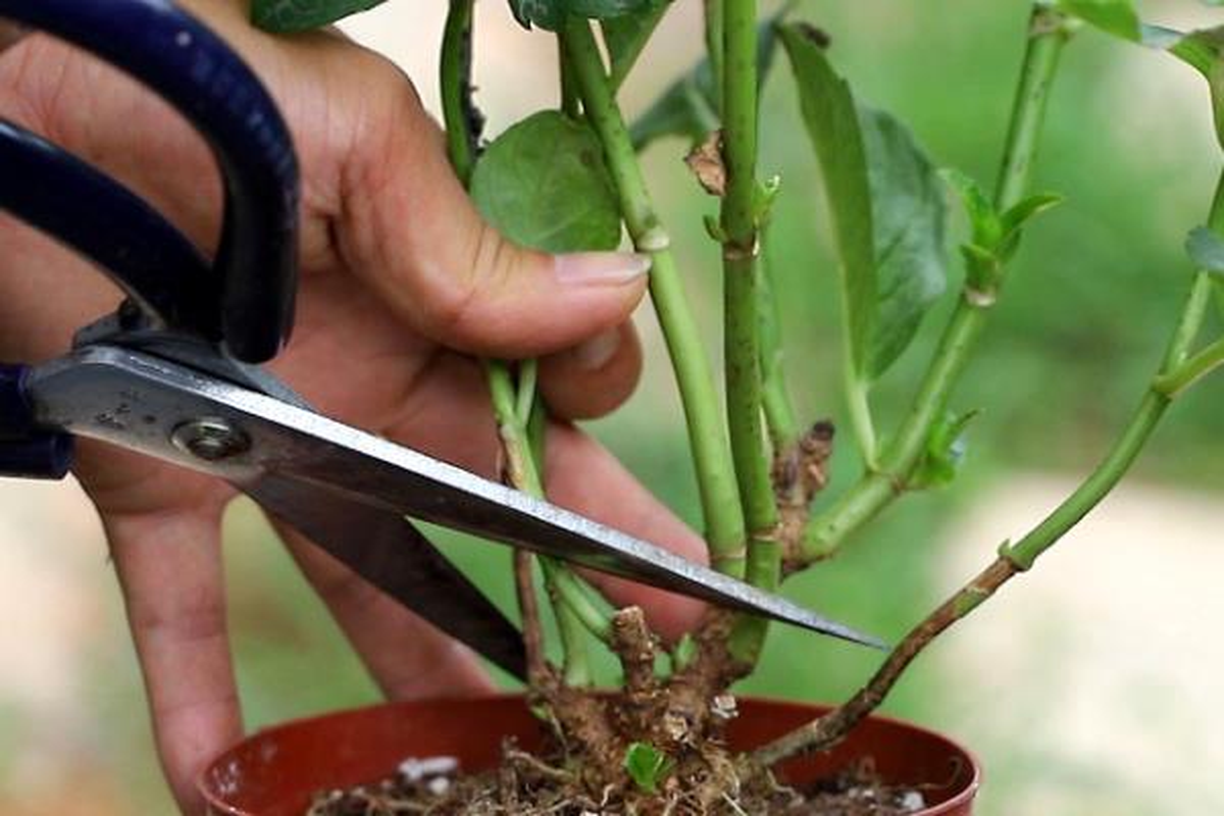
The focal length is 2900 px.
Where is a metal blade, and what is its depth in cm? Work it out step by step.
Position in the image: (355, 468)
Opposite edges: (37, 370), (882, 645)
Size in pixels = sqrt((882 - 37)^2 + (645 - 370)^2) = 889 px
Actual size ≈ 9.9 cm
Depth = focal length * actual size / size in pixels = 2900 * 9.9 / 889 = 32.3 cm
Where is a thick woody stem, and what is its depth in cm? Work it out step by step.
Position in the image: (1010, 555)
Opposite edges: (770, 763), (1222, 205)
Size in pixels = sqrt((1222 - 770)^2 + (763 - 205)^2) = 718 px
Actual size ≈ 8.4 cm
Depth = focal length * actual size / size in pixels = 2900 * 8.4 / 718 = 33.9 cm
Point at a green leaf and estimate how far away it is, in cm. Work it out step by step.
Position in the image: (872, 209)
Opposite edges: (810, 29), (908, 343)
Size in pixels = sqrt((908 - 810)^2 + (343 - 29)^2) = 329 px
Actual size ≈ 4.2 cm
Depth = focal length * actual size / size in pixels = 2900 * 4.2 / 329 = 37.0 cm
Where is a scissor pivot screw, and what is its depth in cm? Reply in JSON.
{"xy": [211, 439], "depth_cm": 32.4}
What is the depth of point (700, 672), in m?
0.35
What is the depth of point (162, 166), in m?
0.36
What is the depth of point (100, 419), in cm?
32.2
